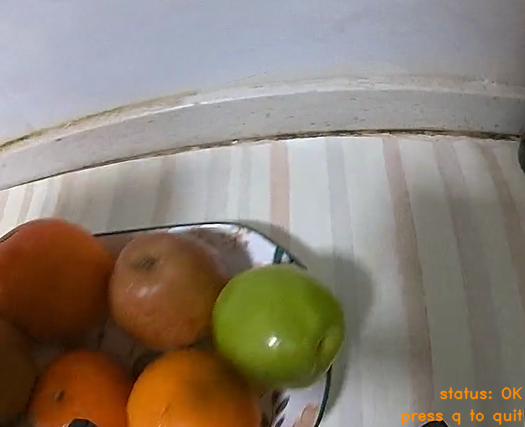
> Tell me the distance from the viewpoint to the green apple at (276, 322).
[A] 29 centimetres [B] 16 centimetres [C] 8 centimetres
B
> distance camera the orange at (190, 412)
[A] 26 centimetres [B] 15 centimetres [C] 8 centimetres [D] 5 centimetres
B
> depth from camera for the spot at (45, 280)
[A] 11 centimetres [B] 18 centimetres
B
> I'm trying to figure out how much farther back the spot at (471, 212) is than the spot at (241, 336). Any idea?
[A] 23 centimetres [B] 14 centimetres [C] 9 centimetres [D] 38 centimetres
C
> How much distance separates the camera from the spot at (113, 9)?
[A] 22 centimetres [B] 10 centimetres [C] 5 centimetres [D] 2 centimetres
A
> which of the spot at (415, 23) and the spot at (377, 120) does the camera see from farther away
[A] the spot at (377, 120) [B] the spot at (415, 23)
A
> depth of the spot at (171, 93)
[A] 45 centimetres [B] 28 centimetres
B
